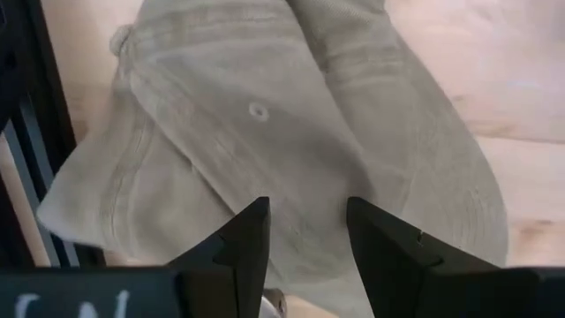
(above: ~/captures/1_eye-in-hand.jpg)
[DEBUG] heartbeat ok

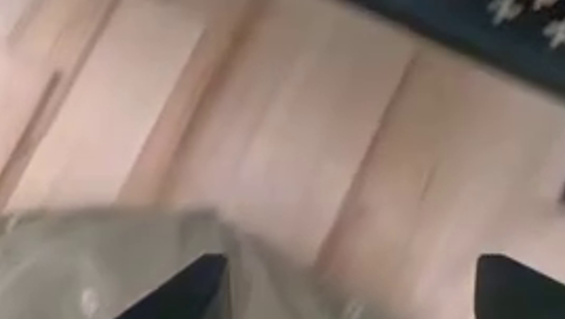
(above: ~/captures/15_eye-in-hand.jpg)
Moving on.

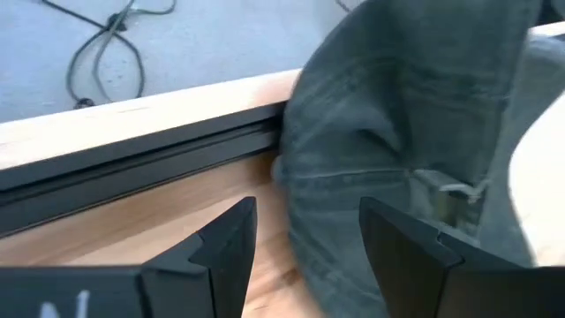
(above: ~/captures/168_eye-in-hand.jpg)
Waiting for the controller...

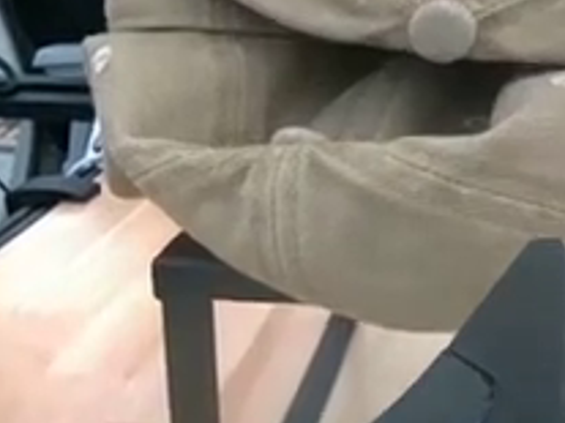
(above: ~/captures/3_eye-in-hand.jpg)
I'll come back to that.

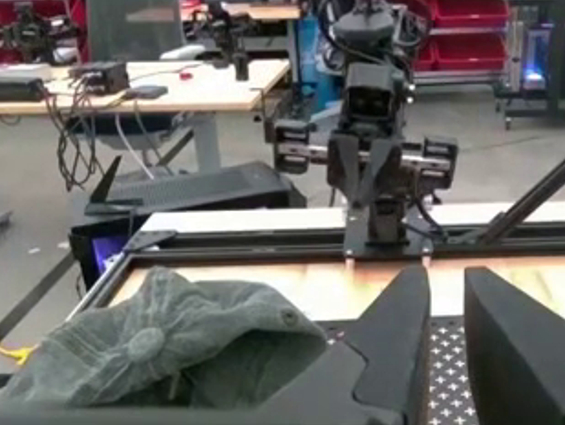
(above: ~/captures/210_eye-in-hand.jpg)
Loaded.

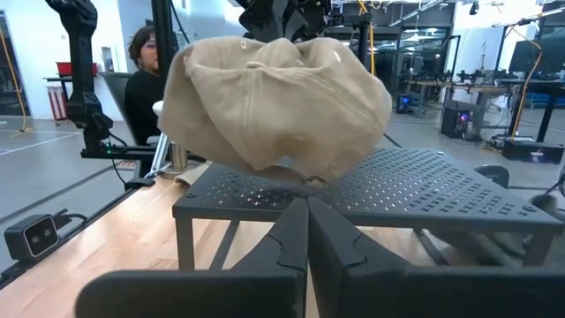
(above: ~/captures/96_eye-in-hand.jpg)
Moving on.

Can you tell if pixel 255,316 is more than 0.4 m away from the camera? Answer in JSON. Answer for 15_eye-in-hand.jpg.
{"result": false}
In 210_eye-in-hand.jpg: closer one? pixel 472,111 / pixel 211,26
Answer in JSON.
{"result": "pixel 211,26"}
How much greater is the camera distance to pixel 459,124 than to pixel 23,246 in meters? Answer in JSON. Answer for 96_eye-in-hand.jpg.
{"result_m": 4.036}
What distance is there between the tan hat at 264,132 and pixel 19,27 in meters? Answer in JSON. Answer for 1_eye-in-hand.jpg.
{"result_m": 0.123}
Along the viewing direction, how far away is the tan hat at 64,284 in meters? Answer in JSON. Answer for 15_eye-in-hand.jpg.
{"result_m": 0.250}
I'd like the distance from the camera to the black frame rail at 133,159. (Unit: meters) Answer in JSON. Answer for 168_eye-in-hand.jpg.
{"result_m": 0.111}
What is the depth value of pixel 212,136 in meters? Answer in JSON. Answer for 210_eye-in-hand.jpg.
{"result_m": 2.379}
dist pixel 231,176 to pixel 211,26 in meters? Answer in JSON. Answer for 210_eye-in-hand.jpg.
{"result_m": 1.089}
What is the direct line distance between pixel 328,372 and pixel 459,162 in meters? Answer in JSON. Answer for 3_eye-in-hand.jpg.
{"result_m": 0.264}
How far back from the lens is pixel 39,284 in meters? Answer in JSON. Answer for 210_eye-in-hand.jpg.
{"result_m": 2.661}
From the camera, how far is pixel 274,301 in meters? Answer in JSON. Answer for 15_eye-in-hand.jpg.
{"result_m": 0.251}
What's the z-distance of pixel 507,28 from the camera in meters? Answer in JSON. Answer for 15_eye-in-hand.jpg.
{"result_m": 0.180}
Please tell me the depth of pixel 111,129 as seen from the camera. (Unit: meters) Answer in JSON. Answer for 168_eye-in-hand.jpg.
{"result_m": 0.110}
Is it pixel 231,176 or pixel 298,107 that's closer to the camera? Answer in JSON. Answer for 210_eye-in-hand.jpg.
{"result": "pixel 231,176"}
